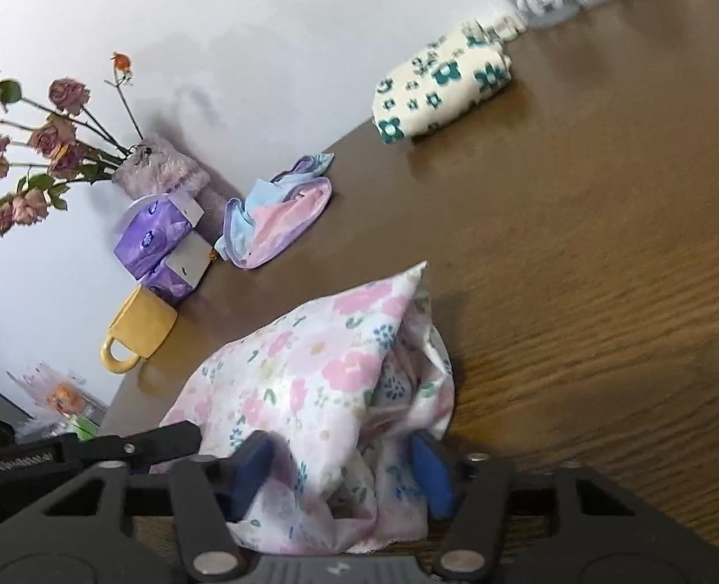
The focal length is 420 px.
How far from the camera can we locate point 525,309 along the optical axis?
18.0cm

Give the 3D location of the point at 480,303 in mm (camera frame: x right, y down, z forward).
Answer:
(60, 5, 202)

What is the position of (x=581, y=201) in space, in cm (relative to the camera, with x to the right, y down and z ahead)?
(11.7, -5.1, 19.9)

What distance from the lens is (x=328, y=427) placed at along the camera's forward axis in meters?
0.123

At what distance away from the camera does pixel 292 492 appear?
11.5 centimetres

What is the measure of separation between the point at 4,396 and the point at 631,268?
3082 millimetres

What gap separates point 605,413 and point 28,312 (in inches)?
68.05

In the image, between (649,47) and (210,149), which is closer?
(649,47)

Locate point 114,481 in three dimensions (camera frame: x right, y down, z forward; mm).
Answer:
(-52, 39, 72)

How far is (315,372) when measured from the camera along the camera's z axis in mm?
140

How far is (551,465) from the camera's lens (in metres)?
0.124

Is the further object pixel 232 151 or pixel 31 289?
pixel 31 289

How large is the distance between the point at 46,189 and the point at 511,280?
76.5 centimetres

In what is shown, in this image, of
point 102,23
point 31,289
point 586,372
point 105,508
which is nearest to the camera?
point 105,508

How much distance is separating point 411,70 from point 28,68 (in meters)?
0.811

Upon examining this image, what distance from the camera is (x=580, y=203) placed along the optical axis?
198 mm

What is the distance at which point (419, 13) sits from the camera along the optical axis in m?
0.520

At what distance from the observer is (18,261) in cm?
104.3

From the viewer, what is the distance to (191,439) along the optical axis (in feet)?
0.659

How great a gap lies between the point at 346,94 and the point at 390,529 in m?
0.646

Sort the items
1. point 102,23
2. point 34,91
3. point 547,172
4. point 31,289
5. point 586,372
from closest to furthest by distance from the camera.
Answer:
point 586,372 → point 547,172 → point 102,23 → point 34,91 → point 31,289

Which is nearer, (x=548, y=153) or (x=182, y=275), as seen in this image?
(x=548, y=153)

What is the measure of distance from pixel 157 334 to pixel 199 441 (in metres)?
0.437
